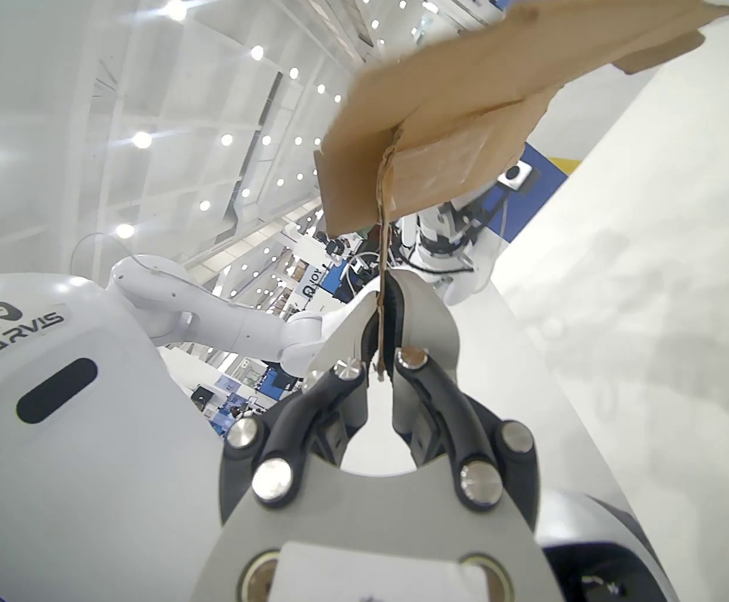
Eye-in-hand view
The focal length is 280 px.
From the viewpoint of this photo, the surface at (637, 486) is 23.0 cm away.
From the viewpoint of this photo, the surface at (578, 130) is 193.3 cm away.
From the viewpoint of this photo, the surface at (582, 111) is 202.4 cm away.
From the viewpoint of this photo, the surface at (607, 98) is 179.9 cm away.
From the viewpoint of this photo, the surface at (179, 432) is 31.4 cm away.
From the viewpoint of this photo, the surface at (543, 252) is 51.7 cm away.
